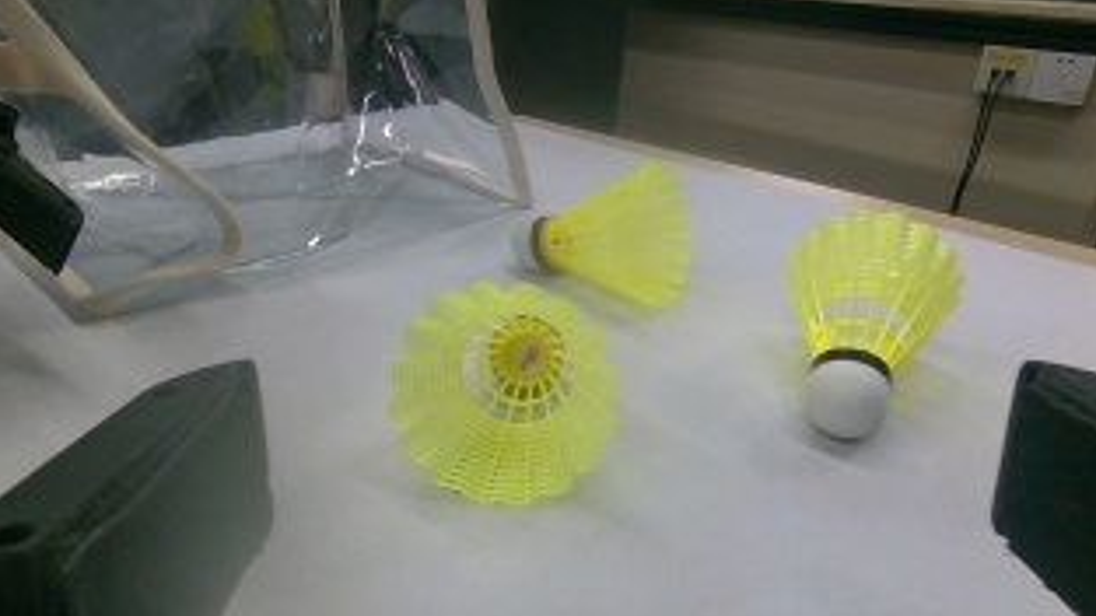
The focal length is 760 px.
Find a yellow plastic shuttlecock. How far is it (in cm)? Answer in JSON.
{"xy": [505, 372], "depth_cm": 25.6}
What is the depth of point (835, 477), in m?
0.24
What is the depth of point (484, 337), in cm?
24.9
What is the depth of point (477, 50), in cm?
38.9
